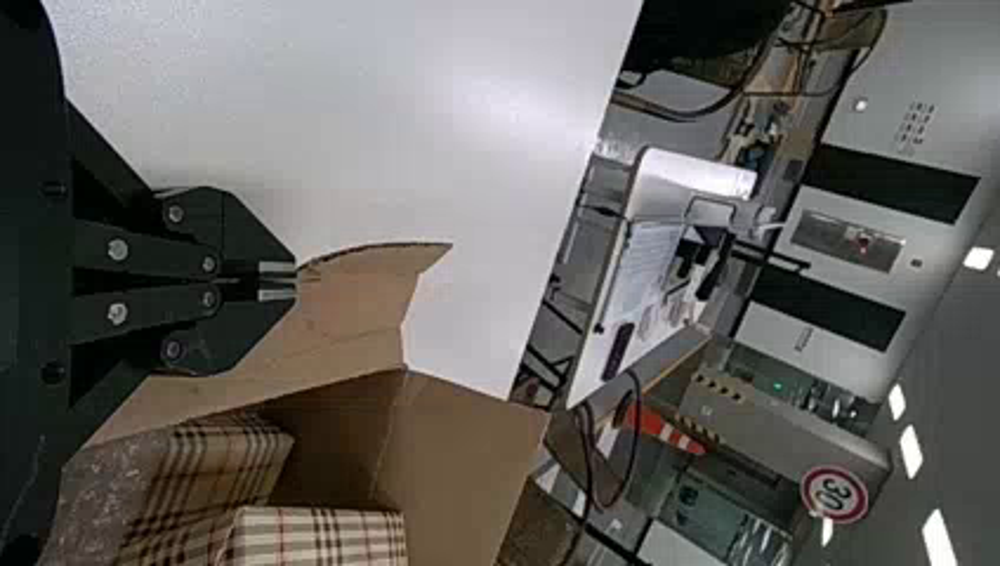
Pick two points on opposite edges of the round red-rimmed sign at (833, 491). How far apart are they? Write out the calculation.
Actual size ~ 42.5 cm
Edge pixels: (833, 468), (833, 520)
Apparent size = 520 - 468 = 52 px
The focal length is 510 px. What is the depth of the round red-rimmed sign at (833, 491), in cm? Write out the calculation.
Distance from the camera = focal length * actual size / apparent size = 510 * 42.5 / 52 = 416.8 cm
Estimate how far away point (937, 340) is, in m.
6.84
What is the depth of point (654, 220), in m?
1.10
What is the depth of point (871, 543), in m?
5.67
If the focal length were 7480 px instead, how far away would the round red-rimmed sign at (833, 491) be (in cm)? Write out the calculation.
Distance from the camera = focal length * actual size / apparent size = 7480 * 42.5 / 52 = 6113.5 cm
